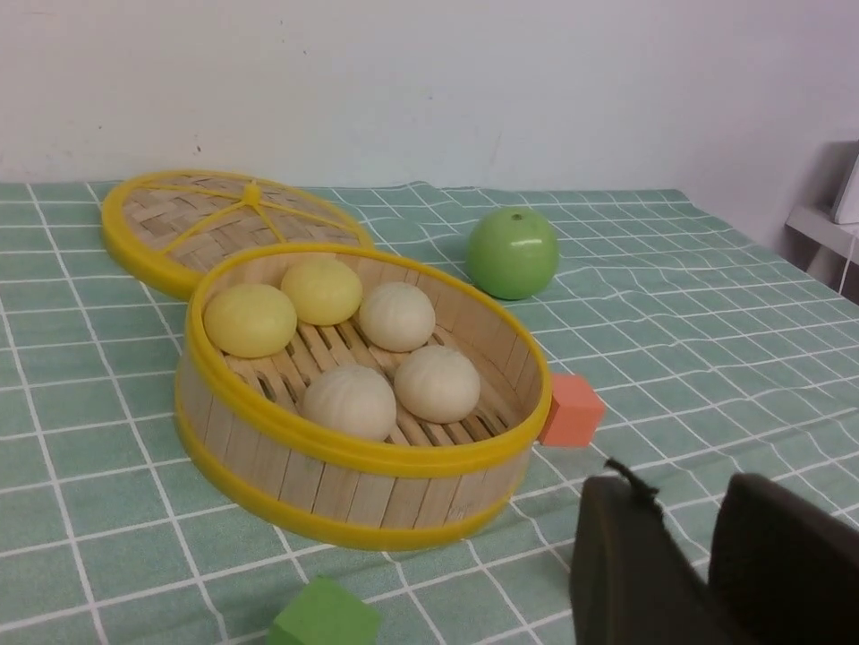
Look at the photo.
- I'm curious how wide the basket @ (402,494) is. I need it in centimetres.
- 19 cm
